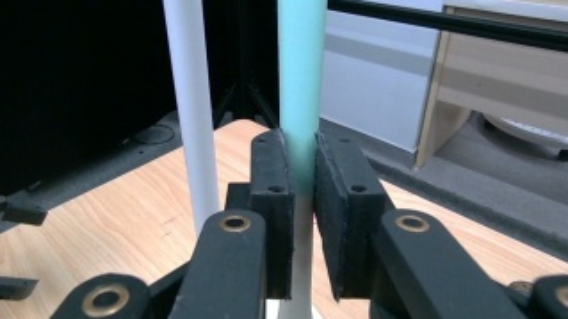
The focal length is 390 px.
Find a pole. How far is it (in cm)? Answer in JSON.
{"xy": [187, 57], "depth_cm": 19.6}
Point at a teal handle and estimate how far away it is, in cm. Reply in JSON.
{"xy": [301, 38], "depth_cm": 8.8}
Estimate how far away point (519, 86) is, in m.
1.255
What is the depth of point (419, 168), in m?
1.603
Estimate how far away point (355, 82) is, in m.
1.670
